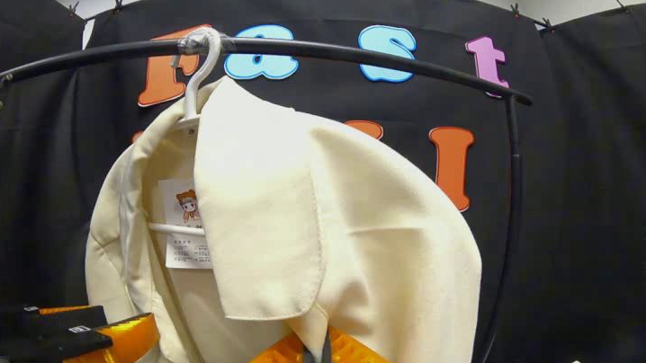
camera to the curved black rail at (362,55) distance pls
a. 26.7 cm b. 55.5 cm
a
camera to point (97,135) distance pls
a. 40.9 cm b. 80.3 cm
b
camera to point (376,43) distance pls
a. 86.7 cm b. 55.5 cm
a
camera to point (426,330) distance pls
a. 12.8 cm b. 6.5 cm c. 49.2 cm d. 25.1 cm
a
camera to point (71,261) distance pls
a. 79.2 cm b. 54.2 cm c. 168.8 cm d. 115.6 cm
a
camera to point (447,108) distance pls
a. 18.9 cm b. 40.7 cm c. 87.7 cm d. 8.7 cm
c
